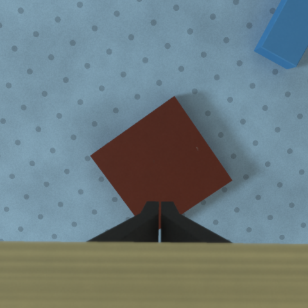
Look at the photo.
* **shift to point the jaws at the tile near (162, 162):** right 0.001 m / up 0.017 m
